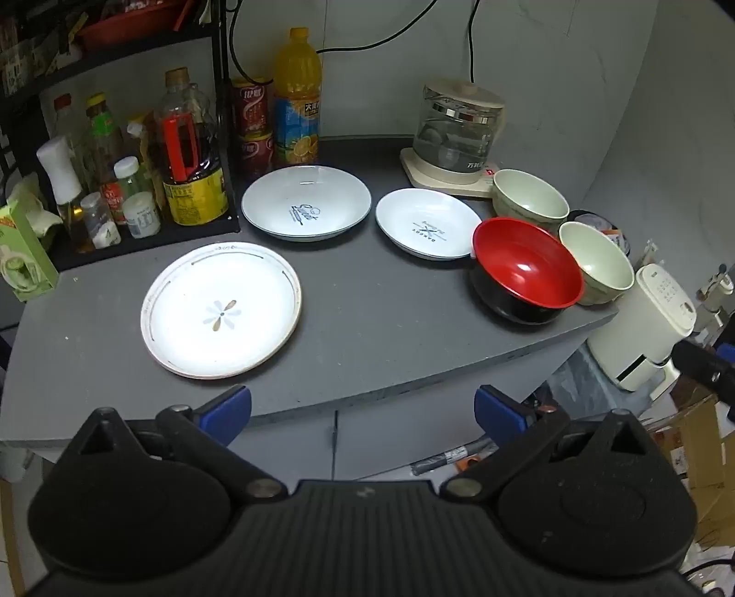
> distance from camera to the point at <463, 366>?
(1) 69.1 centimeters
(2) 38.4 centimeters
2
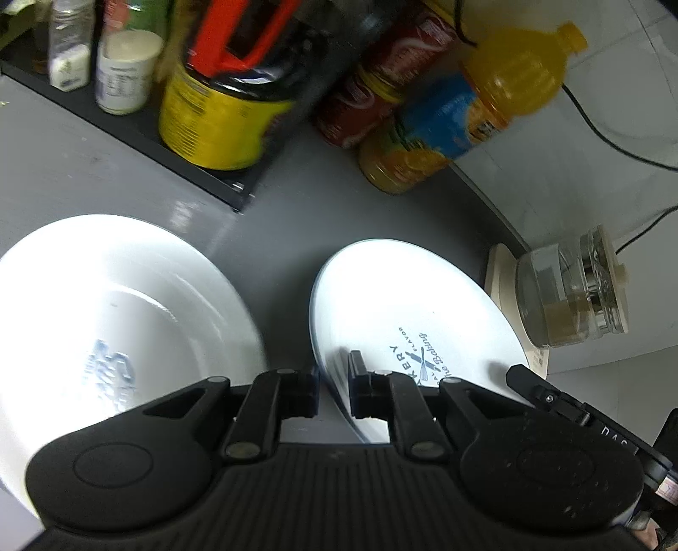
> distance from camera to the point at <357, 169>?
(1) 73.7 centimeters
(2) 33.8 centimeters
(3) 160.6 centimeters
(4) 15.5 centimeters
2
